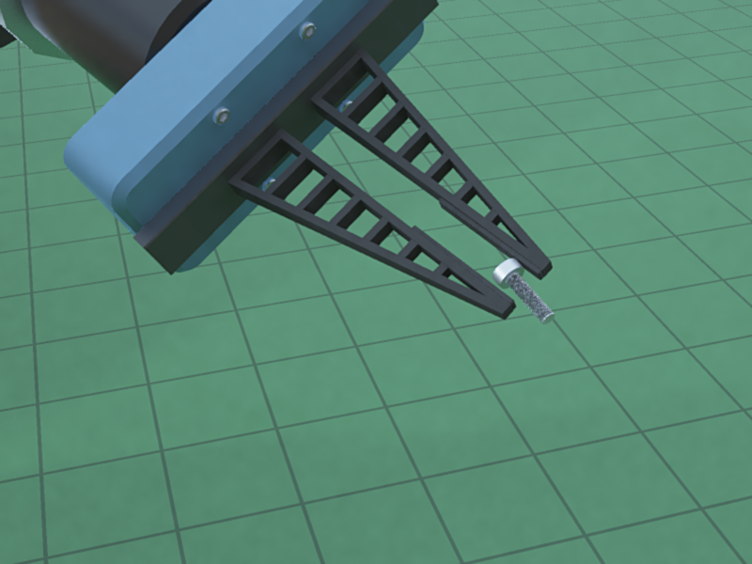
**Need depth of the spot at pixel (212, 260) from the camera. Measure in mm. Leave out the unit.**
631

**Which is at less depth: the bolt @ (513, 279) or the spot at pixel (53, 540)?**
bolt @ (513, 279)

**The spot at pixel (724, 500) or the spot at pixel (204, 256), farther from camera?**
spot at pixel (724, 500)

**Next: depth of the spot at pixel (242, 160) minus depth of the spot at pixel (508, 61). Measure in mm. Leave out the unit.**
-579

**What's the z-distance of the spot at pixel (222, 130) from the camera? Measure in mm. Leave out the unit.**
310

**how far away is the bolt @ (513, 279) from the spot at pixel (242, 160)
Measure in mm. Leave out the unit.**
86

